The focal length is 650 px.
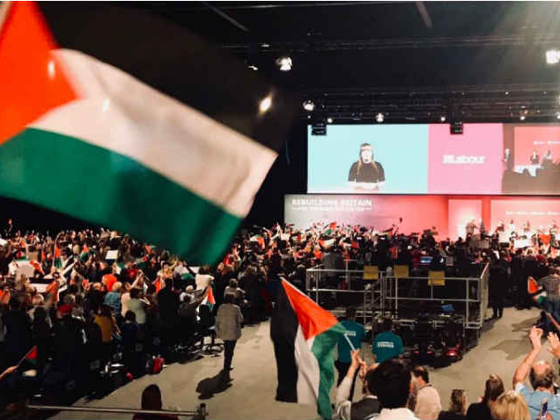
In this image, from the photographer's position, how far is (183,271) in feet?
44.3

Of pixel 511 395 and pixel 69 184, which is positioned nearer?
pixel 69 184

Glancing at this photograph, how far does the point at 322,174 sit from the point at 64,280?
53.4 ft

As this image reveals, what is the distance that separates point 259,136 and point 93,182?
0.75m

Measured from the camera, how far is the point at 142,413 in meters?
4.32

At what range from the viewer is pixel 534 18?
1177 cm

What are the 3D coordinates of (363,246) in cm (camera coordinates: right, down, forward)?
(237, 105, 1835)

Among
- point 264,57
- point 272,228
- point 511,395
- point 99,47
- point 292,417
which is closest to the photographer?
point 99,47

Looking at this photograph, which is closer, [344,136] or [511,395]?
[511,395]

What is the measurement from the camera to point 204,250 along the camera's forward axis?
292 cm

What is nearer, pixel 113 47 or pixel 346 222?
pixel 113 47

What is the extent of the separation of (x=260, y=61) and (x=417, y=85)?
4.78 m

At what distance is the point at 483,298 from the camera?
524 inches

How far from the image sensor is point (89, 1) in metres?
2.63

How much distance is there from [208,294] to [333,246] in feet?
23.3

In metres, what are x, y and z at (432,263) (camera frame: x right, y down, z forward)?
(3.24, 1.14, 13.64)

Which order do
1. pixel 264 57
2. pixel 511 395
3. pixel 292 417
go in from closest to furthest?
1. pixel 511 395
2. pixel 292 417
3. pixel 264 57

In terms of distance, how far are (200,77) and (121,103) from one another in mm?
357

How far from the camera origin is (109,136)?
9.21 feet

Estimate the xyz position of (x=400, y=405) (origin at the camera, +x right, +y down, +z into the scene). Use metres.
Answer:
(0.55, 0.90, 2.96)

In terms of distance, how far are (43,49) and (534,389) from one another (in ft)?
13.4

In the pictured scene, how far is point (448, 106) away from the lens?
1997 centimetres

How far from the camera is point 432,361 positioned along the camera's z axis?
10.5 m
